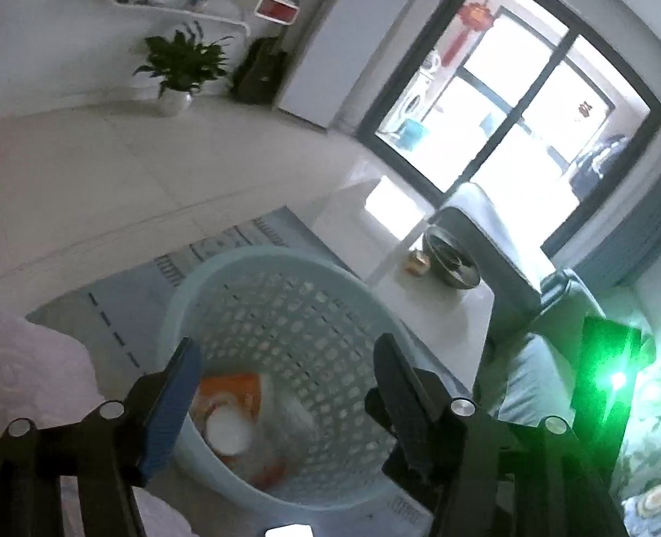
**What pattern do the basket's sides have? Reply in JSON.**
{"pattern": "rows of small holes"}

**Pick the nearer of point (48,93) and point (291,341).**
point (291,341)

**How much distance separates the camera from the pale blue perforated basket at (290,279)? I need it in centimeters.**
34.4

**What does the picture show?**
A black two-fingered gripper is held over a pale blue perforated basket with a few items inside, in a bright living room.

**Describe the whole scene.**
The view is tilted, looking past black gripper fingers into a light blue basket holding orange and white items, which sits on a grey mat. Behind it are a pale shiny floor, a potted plant by the wall and dark-framed glass doors letting in bright light. On the right are a white table with a metal bowl-like object, a grey-green sofa and a glowing green light.

